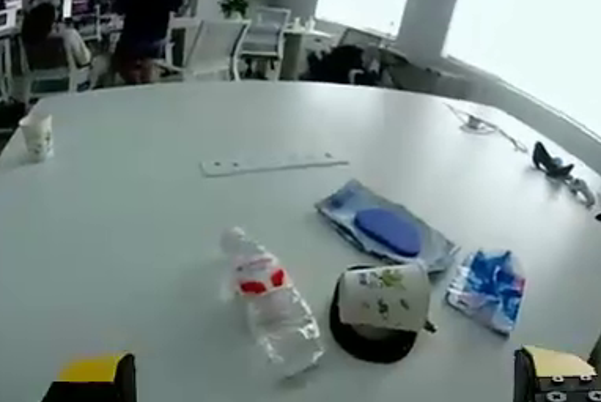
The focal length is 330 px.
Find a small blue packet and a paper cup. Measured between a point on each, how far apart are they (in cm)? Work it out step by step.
Small blue packet: at (488, 279), depth ≈ 42.1 cm
Paper cup: at (389, 295), depth ≈ 30.4 cm
Offset across the image ≈ 17.7 cm
Depth offset = 42.1 - 30.4 = 11.7 cm
Distance = √(offset across the image² + depth offset²) = √(17.7² + 11.7²) = 21.2 cm
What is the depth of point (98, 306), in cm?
29.3
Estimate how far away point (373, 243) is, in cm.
46.6
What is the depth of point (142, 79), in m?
2.114
